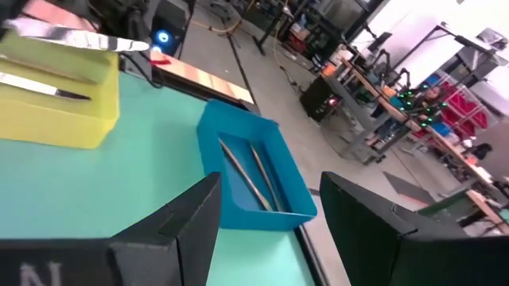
- end effector tip to the blade located at column 46, row 90 distance (centimeters): 42.0
